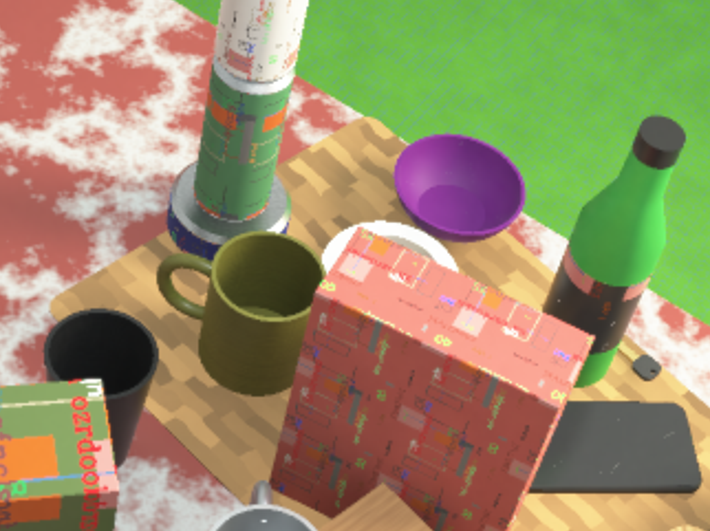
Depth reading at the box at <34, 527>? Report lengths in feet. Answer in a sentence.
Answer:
The z-distance from the camera to the box at <34, 527> is 3.2ft.
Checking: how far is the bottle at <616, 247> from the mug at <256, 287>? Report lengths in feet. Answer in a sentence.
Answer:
Between the bottle at <616, 247> and the mug at <256, 287>, the distance is 0.8ft.
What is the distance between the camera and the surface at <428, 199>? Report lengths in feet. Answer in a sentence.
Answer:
The scene depth at the surface at <428, 199> is 4.6ft.
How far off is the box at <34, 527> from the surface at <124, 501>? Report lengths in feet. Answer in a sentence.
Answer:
Measured in 3D, the distance from the surface at <124, 501> to the box at <34, 527> is 0.7ft.
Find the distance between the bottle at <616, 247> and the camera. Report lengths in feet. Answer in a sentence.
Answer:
In camera coordinates, the bottle at <616, 247> has a depth of 3.9ft.
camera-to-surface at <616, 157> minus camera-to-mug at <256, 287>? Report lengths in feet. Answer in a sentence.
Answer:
The surface at <616, 157> is more remote from the camera than the mug at <256, 287> by 3.6ft.
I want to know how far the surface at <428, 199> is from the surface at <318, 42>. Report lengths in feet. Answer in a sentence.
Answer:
The distance from the surface at <428, 199> to the surface at <318, 42> is 3.5ft.
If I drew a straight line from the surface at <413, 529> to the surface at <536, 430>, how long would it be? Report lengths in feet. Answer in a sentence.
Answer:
Going straight from the surface at <413, 529> to the surface at <536, 430> covers 0.4ft.
